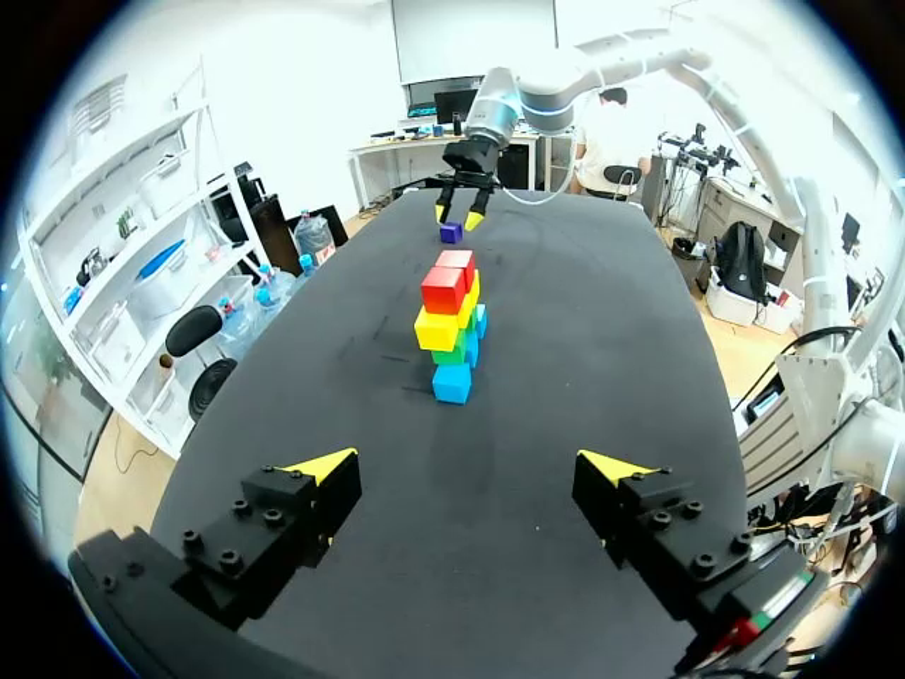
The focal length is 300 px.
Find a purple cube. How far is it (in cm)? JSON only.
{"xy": [450, 232], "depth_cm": 51.8}
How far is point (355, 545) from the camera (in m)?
0.203
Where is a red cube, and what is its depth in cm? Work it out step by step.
Location: (444, 283)
Opposite edges: (441, 312), (445, 267)
Span in pixels = √((445 − 441)² + (312 − 267)²) = 45 px
Physical span ≈ 3.9 cm
Distance = focal length × physical span / span in pixels = 300 × 3.9 / 45 = 26.0 cm
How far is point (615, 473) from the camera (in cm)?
7.8
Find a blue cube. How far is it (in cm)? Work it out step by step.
Location: (450, 378)
Opposite edges: (451, 364), (451, 402)
Span in pixels = 402 − 364 = 38 px
Physical span ≈ 3.8 cm
Distance = focal length × physical span / span in pixels = 300 × 3.8 / 38 = 30.0 cm
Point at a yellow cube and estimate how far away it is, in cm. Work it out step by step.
Location: (434, 328)
Opposite edges: (415, 326), (456, 337)
Span in pixels = √((456 − 415)² + (337 − 326)²) = 42 px
Physical span ≈ 3.6 cm
Distance = focal length × physical span / span in pixels = 300 × 3.6 / 42 = 25.7 cm
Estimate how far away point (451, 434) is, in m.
0.276
